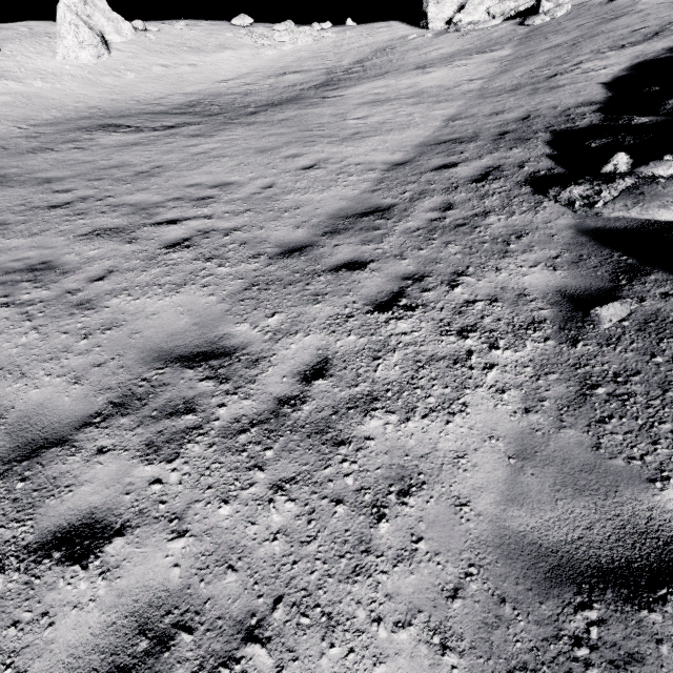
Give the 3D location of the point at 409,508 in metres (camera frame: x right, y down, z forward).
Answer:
(0.56, 1.32, 2.57)

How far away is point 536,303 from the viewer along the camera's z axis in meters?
3.94

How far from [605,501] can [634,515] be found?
17cm

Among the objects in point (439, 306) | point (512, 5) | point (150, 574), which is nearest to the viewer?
point (150, 574)

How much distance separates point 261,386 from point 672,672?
3.37 metres

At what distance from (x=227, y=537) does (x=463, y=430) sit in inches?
82.4

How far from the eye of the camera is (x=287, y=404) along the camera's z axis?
3.34 metres

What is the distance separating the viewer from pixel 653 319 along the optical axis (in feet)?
11.1

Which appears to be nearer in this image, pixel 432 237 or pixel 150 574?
pixel 150 574

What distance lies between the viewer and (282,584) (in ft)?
7.43

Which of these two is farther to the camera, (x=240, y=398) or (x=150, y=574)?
(x=240, y=398)

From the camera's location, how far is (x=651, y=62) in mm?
9688

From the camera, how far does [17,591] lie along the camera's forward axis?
231 cm

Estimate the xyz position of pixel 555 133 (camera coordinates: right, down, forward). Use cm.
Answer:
(494, -458, 758)

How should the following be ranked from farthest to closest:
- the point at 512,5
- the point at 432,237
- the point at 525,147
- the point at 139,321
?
the point at 512,5
the point at 525,147
the point at 432,237
the point at 139,321

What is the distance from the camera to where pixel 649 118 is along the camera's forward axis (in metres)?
6.95

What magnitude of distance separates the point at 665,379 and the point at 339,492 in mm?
2969

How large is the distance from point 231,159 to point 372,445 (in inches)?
366

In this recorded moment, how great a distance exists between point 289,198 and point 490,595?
7.14 metres

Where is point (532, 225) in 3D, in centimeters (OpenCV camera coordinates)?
(298, -169, 511)

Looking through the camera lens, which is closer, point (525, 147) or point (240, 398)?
point (240, 398)

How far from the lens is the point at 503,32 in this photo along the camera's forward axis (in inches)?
647

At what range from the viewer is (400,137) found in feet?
31.0
